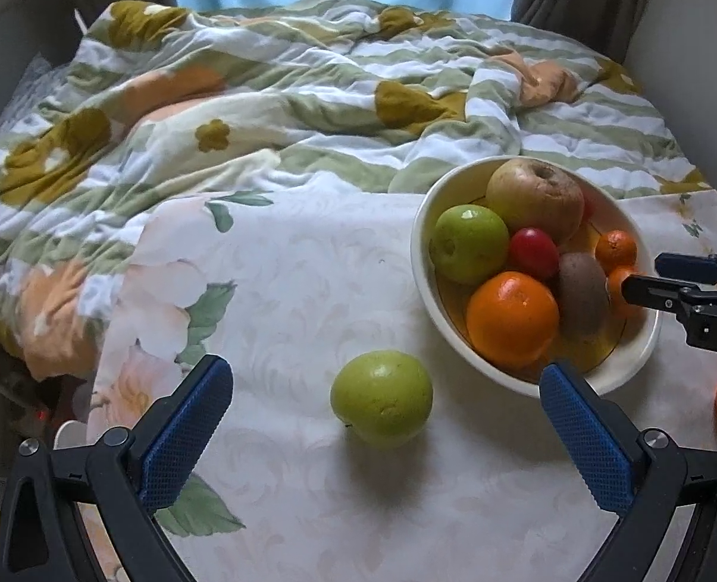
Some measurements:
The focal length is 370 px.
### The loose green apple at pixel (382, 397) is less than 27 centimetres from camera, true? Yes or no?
Yes.

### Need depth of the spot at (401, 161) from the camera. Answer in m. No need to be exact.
~0.57 metres.

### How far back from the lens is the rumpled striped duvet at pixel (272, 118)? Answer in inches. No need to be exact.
~23 inches.

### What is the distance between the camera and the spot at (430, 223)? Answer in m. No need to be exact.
~0.25 metres.

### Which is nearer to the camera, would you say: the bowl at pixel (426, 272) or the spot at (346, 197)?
The bowl at pixel (426, 272).

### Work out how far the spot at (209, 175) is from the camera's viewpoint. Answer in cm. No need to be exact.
~57 centimetres.

